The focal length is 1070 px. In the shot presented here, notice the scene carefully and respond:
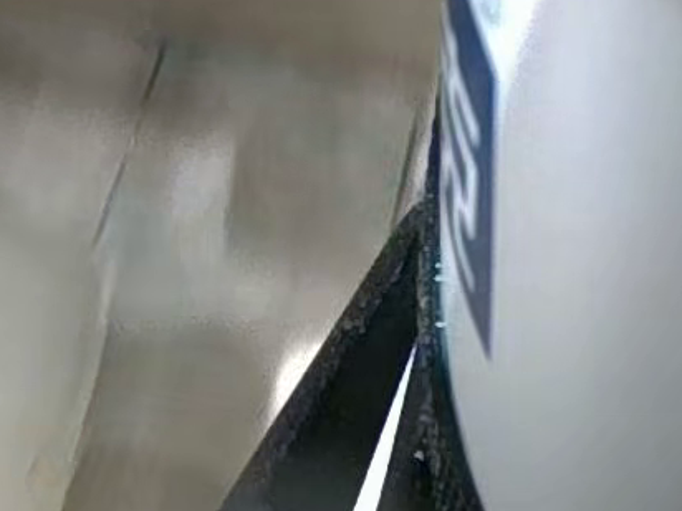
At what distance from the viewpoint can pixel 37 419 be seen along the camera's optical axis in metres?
0.61

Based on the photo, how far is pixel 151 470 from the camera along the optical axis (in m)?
0.62

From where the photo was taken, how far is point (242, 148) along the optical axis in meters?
0.71

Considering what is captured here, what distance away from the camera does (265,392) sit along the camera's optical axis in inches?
25.16

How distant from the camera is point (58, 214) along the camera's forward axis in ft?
2.27

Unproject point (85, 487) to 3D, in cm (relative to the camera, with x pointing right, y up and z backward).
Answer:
(-13.2, -12.5, -61.7)

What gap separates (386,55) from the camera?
0.70 meters

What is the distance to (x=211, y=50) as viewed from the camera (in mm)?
732

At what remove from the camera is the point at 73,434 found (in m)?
0.63

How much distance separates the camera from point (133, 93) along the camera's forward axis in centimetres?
73.2

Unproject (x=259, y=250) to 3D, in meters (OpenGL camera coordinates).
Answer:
(-0.045, 0.003, -0.680)
